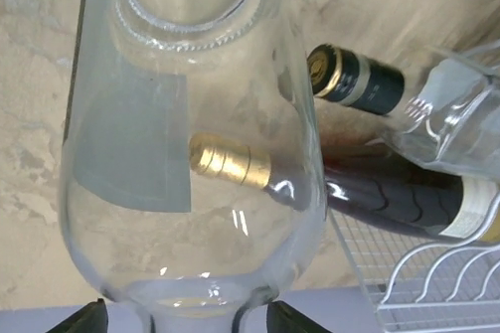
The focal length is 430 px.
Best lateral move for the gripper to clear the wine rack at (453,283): left.
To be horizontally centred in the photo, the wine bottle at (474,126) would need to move left.
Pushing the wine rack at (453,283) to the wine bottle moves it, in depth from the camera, closer
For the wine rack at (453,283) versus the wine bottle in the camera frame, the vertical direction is down.
